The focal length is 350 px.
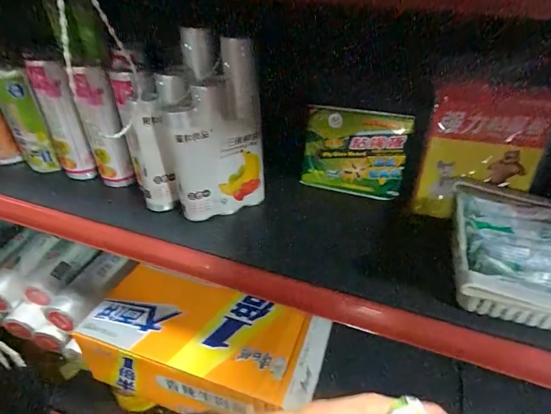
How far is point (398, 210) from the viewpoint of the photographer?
588 millimetres

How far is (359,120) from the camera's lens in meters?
0.588

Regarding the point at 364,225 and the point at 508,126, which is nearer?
the point at 508,126

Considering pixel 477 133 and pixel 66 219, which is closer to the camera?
pixel 477 133

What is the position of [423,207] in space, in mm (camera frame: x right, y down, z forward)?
(237, 1, 563)

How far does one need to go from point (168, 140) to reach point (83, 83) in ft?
0.609

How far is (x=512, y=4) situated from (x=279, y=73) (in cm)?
28.7

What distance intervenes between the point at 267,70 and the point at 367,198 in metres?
0.277

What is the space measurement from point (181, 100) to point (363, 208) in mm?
347

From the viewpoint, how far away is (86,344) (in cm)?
67.3

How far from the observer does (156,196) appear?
0.593 meters

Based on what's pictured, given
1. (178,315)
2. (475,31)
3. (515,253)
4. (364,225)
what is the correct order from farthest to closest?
(178,315) > (364,225) > (475,31) > (515,253)

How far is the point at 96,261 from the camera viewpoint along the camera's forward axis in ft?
2.798

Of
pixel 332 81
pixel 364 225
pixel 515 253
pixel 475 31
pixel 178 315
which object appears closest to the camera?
pixel 515 253

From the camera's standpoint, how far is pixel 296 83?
53.7cm

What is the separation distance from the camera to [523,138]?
486 mm

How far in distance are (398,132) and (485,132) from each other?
11.9 cm

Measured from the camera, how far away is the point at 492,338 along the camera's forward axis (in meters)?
0.392

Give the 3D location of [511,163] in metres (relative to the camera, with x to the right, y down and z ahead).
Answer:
(0.336, -0.061, 0.502)

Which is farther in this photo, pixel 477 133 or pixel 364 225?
pixel 364 225

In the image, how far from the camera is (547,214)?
0.466m

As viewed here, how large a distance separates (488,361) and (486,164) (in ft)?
0.889

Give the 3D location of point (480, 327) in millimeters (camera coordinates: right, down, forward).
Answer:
(238, 140, 404)
